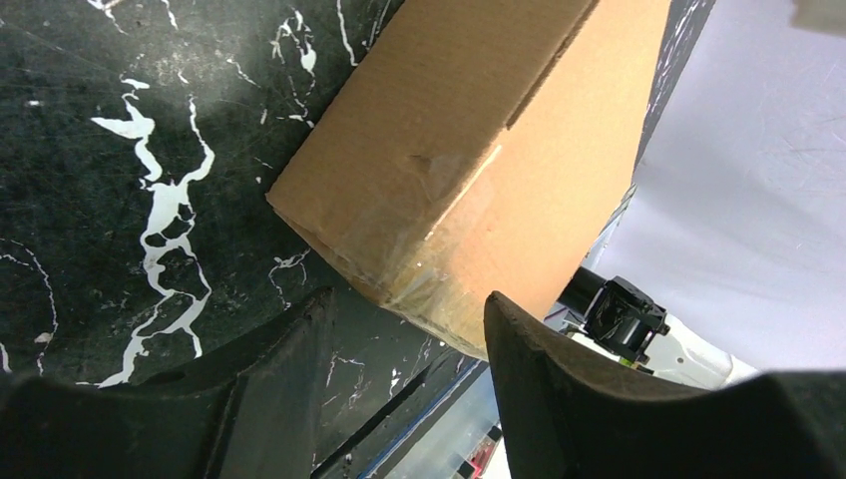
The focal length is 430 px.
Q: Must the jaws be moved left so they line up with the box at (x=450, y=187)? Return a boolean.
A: False
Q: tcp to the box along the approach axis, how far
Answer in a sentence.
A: Projected onto the approach axis, the distance from the fingertips to the box comes to 1.3 centimeters.
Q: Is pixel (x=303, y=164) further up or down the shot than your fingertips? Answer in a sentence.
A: Pixel (x=303, y=164) is further up in the shot.
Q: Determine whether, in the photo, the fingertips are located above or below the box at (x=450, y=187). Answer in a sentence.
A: In the photo, the fingertips are below the box at (x=450, y=187).
